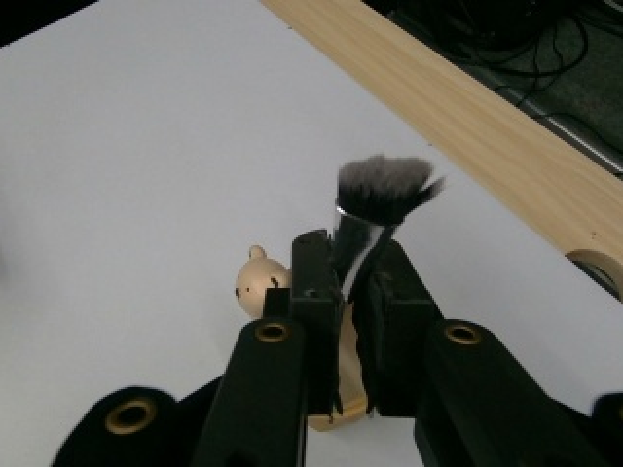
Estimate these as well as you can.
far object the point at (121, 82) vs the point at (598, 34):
point at (598, 34)
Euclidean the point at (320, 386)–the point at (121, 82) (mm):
419
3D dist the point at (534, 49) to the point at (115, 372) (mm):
1468
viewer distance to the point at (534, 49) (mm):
1306
